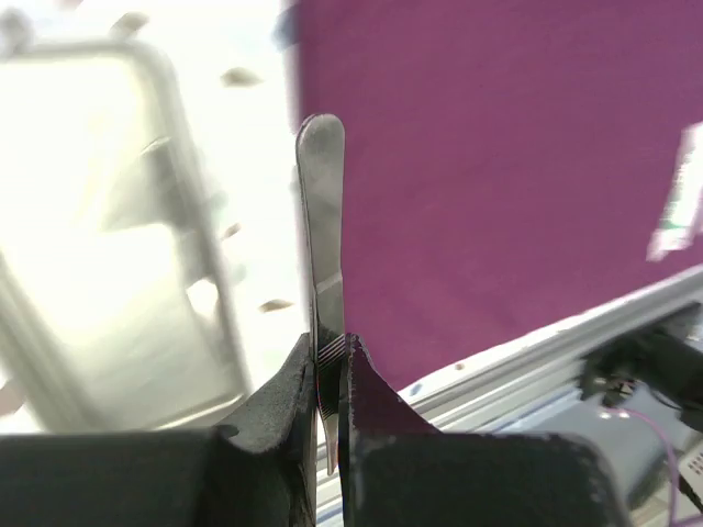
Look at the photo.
Can you tell if the purple cloth seen at (x=494, y=165) is more than 10 cm away from the camera?
A. No B. Yes
=> B
How far from the camera would you say the thin flat steel instrument seen at (x=320, y=198) is?
A. 11.1 cm B. 5.5 cm
=> A
Figure out whether the point at (x=4, y=249) or the point at (x=280, y=210) is nearer the camera.
A. the point at (x=4, y=249) B. the point at (x=280, y=210)
=> A
Tell me the distance between the camera and the shiny rectangular steel tray seen at (x=111, y=286).
A. 19.5 cm B. 39.9 cm C. 9.6 cm D. 4.7 cm
=> A
Between the point at (x=119, y=299) and the point at (x=562, y=170), how much farther out is the latter?
A. 5.8 cm B. 9.5 cm
=> B
Could you estimate how far the point at (x=257, y=158) is from the camera?
A. 19.9 cm B. 9.1 cm
=> A
